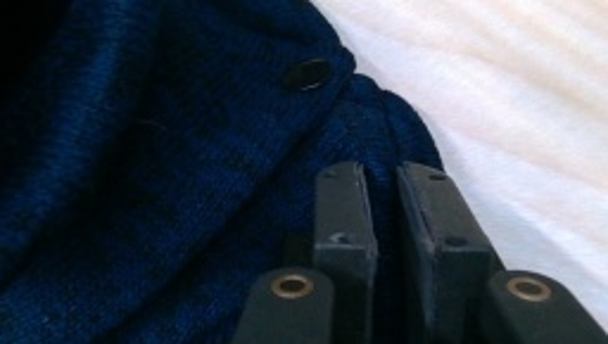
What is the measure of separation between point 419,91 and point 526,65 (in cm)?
3.0

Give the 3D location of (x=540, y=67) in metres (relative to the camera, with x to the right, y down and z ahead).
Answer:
(0.065, -0.029, 0.138)

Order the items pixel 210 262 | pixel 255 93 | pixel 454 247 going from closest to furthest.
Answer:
pixel 454 247 < pixel 210 262 < pixel 255 93

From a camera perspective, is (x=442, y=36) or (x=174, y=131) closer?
(x=174, y=131)

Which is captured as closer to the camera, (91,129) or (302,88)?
(91,129)

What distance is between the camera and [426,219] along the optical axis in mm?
82

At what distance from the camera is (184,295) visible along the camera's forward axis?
3.70 inches

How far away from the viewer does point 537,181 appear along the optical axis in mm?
128

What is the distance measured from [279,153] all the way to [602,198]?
8.1 cm

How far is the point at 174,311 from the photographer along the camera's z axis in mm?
93

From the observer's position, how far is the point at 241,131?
109 millimetres

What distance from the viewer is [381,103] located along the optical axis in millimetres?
122

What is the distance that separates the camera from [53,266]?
3.49 inches

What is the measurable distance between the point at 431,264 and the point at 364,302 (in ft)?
0.04

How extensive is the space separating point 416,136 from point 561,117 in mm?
42

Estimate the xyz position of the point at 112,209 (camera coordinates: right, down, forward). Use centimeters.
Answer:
(-3.5, 0.7, 9.5)

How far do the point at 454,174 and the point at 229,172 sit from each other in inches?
2.43

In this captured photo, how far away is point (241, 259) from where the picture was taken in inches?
3.85

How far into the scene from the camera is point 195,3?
142 mm

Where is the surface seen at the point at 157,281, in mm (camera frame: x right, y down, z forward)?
(-25, 19, 91)

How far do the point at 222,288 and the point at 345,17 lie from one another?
93 millimetres

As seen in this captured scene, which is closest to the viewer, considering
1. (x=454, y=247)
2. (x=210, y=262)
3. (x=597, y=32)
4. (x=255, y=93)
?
(x=454, y=247)
